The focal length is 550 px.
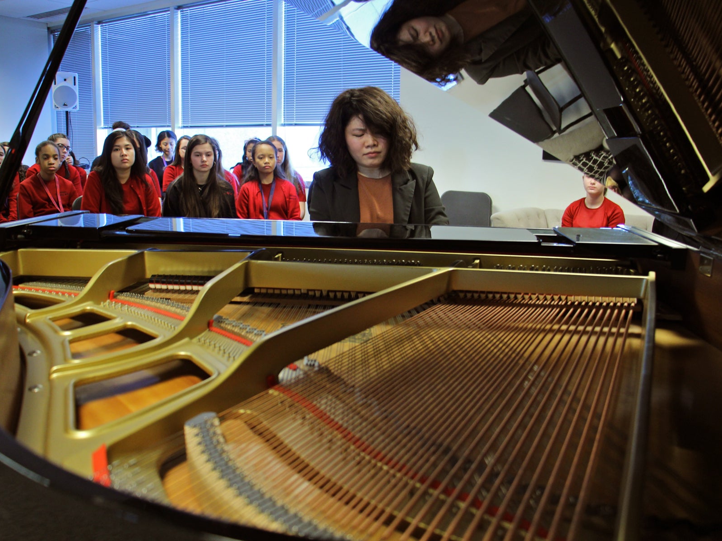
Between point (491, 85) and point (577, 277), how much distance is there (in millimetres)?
621

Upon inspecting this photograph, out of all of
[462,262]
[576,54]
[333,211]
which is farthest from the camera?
[333,211]

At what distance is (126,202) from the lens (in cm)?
411

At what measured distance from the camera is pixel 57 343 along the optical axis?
128 cm

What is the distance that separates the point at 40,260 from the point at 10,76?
1076cm

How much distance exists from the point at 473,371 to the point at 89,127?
11.3 meters

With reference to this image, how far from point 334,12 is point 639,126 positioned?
0.90 meters

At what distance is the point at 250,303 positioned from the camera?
175 centimetres

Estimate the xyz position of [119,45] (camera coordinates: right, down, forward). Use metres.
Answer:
(-4.38, -4.07, 9.96)

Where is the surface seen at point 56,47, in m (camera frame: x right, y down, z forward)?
(-1.06, -0.77, 1.91)

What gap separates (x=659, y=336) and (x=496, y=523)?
101cm

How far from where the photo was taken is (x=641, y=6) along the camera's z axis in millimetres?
1118

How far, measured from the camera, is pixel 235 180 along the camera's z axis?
6.13 meters

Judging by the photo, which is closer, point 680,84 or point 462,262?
point 680,84

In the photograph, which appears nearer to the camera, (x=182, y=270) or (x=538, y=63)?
(x=538, y=63)

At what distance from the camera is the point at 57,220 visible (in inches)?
86.9

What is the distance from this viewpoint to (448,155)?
6.57 metres

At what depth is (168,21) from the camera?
9320mm

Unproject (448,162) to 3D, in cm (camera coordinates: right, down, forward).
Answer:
(105, -130, 658)

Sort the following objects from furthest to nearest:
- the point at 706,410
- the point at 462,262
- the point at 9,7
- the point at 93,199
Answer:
the point at 9,7
the point at 93,199
the point at 462,262
the point at 706,410

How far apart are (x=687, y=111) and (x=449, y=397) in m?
0.80

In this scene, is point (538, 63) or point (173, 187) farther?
point (173, 187)

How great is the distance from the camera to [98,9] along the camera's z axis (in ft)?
31.4
